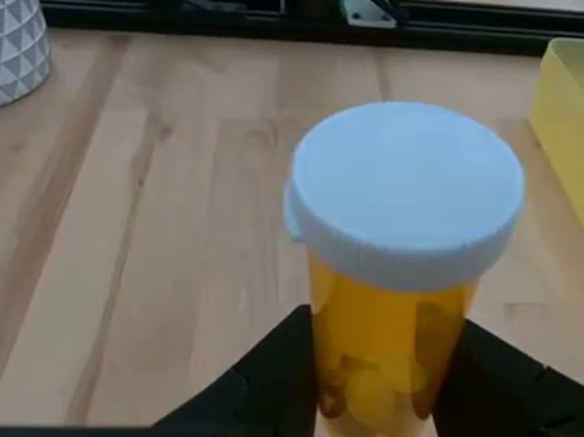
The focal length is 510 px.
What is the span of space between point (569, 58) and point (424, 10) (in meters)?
0.173

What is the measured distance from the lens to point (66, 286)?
0.982ft

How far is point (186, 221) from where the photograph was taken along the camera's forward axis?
33.9 cm

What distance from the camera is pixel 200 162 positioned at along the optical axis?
0.379 meters

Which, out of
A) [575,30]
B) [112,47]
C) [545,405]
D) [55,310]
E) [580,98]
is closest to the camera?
[545,405]

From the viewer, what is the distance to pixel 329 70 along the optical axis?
47.7cm

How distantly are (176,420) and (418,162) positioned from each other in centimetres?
4.2

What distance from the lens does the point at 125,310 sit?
0.953 feet

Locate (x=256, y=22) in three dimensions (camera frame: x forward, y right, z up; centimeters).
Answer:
(49.4, -3.3, 18.8)

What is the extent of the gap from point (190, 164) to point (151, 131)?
0.049 meters

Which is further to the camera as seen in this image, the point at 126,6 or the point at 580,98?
the point at 126,6

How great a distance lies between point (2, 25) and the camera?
0.373 meters

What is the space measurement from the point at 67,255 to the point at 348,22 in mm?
342

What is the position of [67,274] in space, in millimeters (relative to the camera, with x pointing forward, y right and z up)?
(305, -133, -34)

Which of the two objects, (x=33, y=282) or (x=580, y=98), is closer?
(x=33, y=282)

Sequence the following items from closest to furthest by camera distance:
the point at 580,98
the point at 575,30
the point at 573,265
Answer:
the point at 573,265 < the point at 580,98 < the point at 575,30

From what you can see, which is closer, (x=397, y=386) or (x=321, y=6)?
(x=397, y=386)

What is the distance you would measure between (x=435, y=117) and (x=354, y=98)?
1.302 feet

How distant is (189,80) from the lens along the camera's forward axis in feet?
1.484

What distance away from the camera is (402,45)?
0.510 meters

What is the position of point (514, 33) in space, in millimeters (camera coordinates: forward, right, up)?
(514, 230, 191)

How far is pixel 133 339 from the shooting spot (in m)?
0.278

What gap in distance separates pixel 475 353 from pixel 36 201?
33.4 cm
